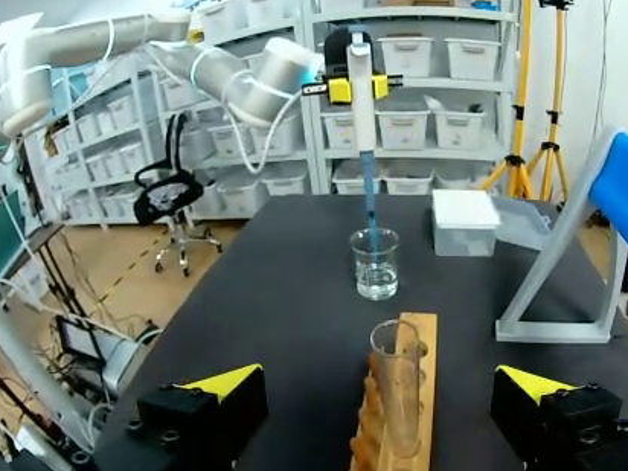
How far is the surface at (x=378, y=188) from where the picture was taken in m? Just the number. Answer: 2.002
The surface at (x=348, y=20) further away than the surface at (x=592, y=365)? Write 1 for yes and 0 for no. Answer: 1
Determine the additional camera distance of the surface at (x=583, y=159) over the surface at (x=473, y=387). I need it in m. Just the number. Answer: 1.470
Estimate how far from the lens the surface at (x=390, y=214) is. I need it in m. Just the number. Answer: 0.648
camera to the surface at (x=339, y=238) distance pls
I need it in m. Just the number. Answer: 0.595
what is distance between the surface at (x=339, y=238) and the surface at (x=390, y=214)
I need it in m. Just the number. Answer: 0.132
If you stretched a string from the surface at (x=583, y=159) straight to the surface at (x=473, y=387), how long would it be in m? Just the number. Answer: 2.471
